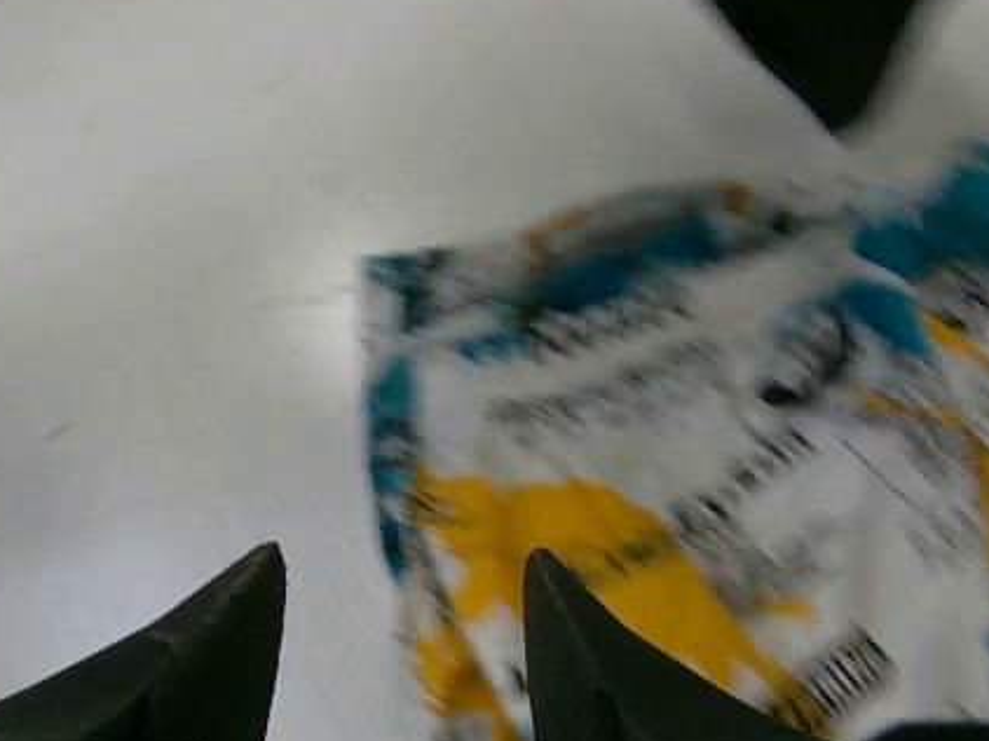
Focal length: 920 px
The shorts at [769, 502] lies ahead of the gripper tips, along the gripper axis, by 0.109 metres.
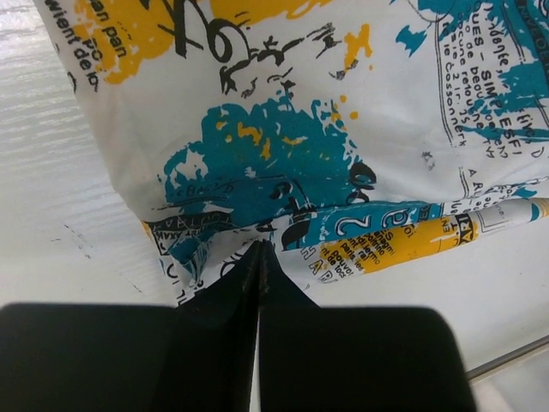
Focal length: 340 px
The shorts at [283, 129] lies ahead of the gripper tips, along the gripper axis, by 0.018 metres.
